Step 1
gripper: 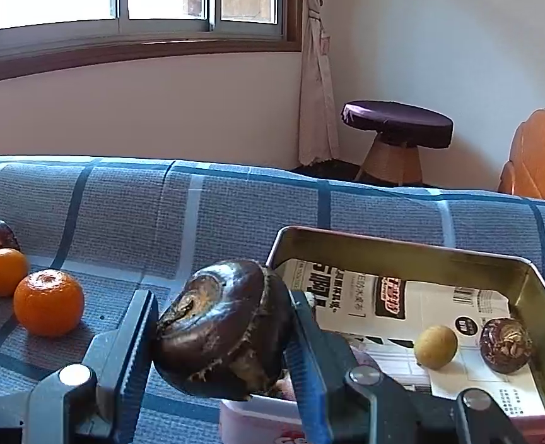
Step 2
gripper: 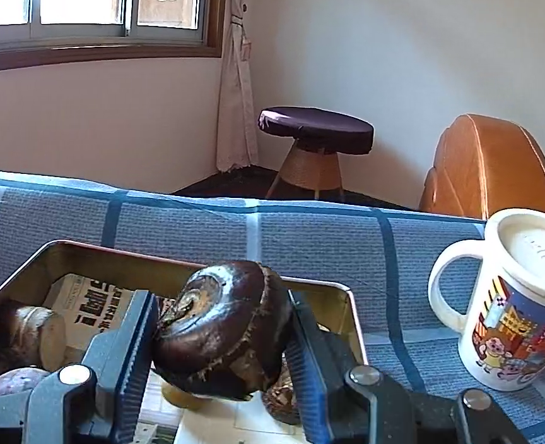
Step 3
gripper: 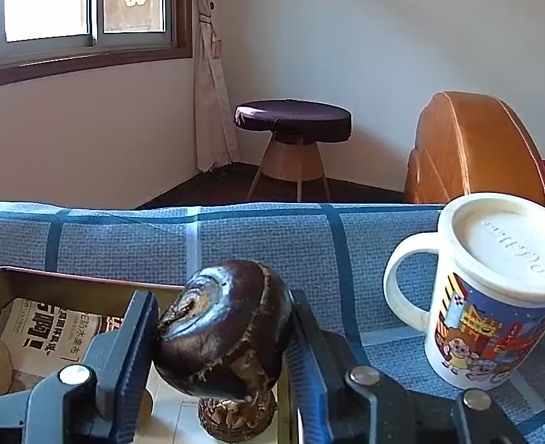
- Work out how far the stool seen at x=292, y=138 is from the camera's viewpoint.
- 6.3 ft from the camera.
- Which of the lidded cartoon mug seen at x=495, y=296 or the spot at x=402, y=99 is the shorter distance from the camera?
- The nearer one is the lidded cartoon mug seen at x=495, y=296.
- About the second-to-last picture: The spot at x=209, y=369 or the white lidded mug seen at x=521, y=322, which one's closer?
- Going with the spot at x=209, y=369.
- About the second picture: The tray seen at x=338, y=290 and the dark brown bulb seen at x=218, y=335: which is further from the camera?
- My answer is the tray.
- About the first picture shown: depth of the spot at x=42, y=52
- 3.1 ft.
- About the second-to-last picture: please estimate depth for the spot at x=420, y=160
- 7.4 ft from the camera.
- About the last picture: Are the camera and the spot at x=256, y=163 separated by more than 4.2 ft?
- Yes
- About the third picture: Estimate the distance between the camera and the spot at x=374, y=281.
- It's roughly 0.9 ft from the lens.
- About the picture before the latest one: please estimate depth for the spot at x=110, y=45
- The camera is 4.6 ft from the spot at x=110, y=45.
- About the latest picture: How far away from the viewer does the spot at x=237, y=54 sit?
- Close to 7.6 ft.
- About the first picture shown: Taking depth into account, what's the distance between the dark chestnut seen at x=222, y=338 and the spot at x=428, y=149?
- Close to 8.2 ft.
